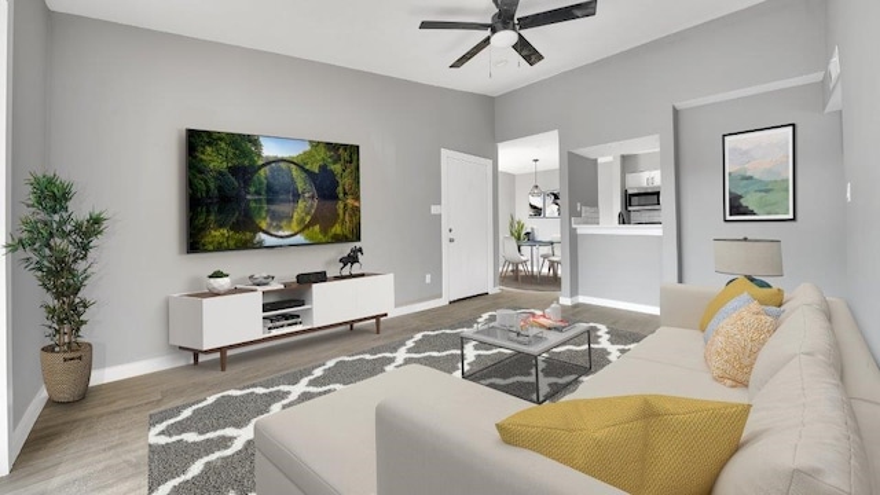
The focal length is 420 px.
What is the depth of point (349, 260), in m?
4.348
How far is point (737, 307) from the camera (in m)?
2.076
